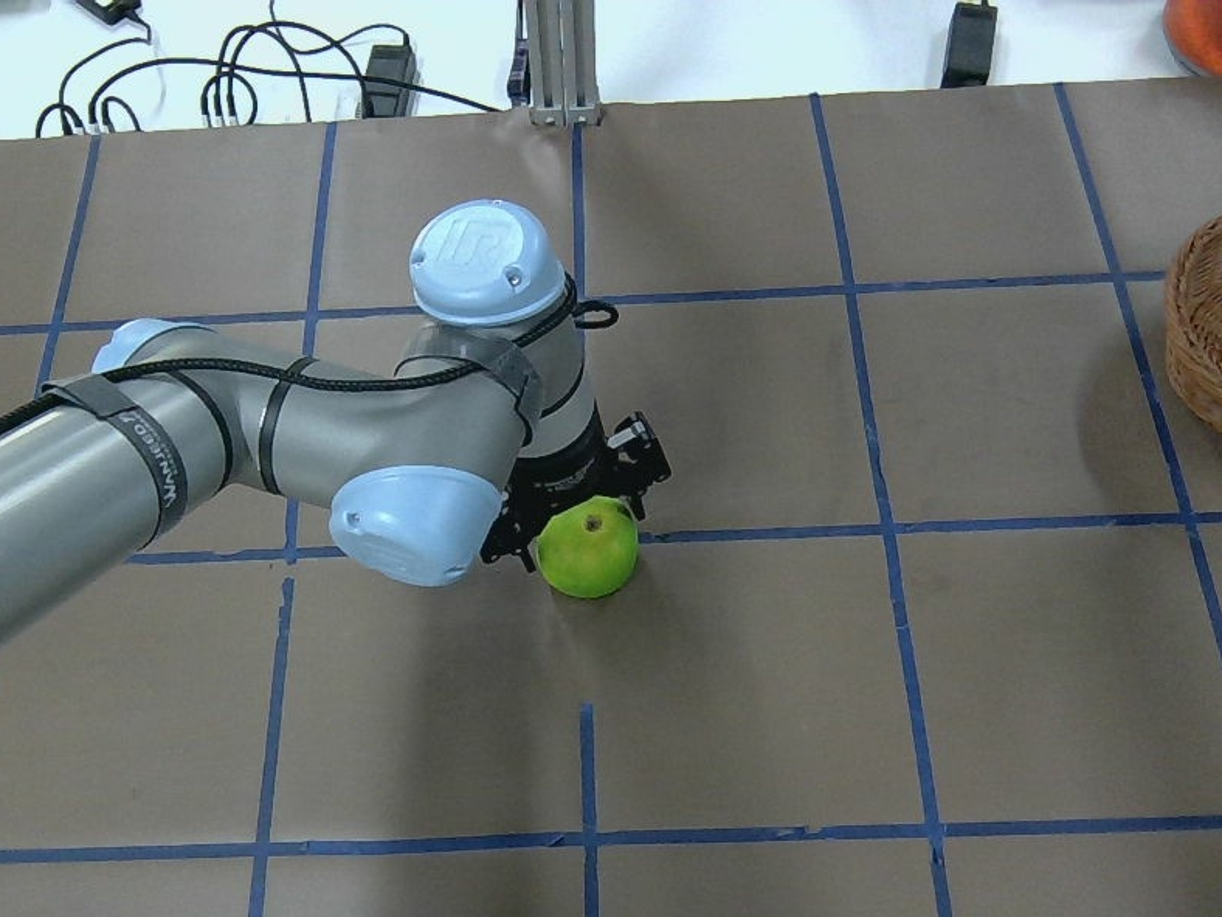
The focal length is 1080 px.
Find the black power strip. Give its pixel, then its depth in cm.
(388, 61), 119.6 cm
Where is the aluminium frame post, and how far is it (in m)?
(562, 48), 0.986 m
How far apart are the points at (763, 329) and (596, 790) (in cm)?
43.2
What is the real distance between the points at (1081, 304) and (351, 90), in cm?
78.7
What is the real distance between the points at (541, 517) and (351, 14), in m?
0.837
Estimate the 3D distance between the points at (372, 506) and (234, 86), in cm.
87.7
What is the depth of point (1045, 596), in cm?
84.0
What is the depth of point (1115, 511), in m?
0.869
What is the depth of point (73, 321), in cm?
100.0
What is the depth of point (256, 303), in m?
0.999
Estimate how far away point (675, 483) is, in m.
0.903
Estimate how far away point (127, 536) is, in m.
0.475
